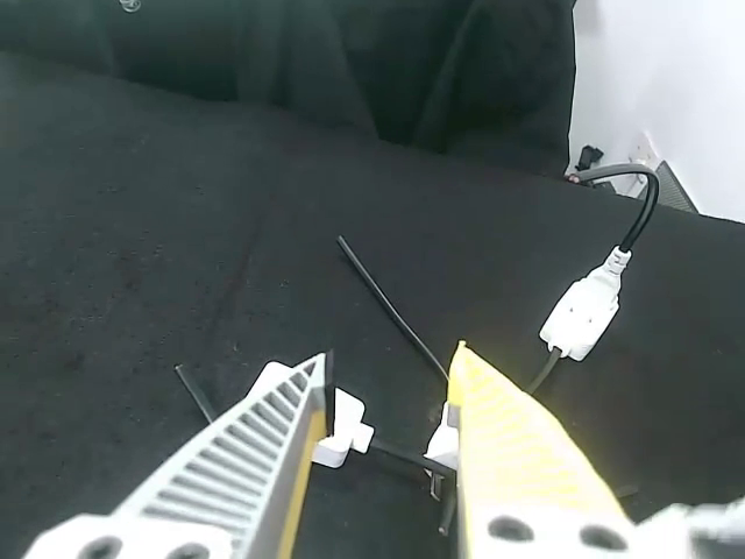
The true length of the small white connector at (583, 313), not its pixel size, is 0.063 metres.
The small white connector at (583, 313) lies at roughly 0.302 metres from the camera.
